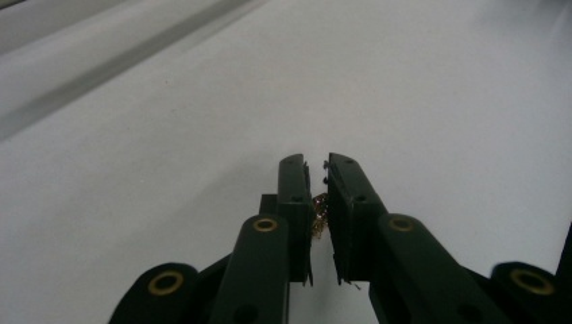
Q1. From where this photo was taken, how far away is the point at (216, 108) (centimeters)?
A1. 13.1 cm

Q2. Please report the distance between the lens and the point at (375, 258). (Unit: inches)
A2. 2.8 in

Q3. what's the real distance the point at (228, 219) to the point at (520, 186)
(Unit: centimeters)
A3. 14.2 cm

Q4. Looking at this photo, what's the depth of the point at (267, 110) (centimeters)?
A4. 13.6 cm

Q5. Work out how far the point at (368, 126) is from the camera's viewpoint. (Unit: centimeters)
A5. 14.2 cm

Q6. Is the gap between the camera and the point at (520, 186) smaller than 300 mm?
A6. yep

